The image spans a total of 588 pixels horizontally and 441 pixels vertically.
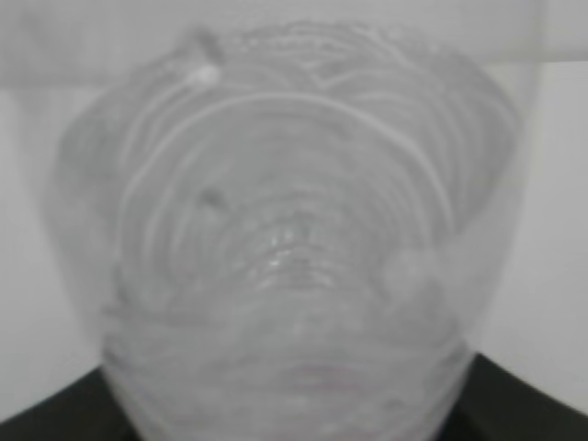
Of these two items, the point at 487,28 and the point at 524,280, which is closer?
the point at 524,280

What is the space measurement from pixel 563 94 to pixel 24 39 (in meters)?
0.435

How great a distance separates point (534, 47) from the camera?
1.230ft

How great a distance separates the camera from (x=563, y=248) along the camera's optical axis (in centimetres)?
22.1

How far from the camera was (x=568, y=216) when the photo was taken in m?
0.237

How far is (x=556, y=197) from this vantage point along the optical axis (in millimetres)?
247

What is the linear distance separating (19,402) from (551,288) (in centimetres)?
23.7

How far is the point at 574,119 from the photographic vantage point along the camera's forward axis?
29.9 cm

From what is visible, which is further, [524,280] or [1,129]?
[1,129]

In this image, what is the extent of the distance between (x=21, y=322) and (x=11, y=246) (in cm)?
6.3

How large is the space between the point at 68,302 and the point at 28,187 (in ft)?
0.383

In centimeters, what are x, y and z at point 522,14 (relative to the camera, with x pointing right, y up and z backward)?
(18.0, 15.1, -36.2)

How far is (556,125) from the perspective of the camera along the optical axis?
0.975 ft

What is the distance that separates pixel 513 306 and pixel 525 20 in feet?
0.877

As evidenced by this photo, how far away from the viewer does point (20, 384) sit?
0.198 meters

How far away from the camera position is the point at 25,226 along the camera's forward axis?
0.278 metres

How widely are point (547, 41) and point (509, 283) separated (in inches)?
10.26

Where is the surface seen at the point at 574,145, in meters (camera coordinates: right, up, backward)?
(0.171, 0.036, -0.280)

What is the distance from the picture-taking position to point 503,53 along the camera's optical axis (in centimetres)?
37.2

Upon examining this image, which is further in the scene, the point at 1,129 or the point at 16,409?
the point at 1,129

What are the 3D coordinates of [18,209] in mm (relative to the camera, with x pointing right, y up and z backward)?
(-178, -3, -292)
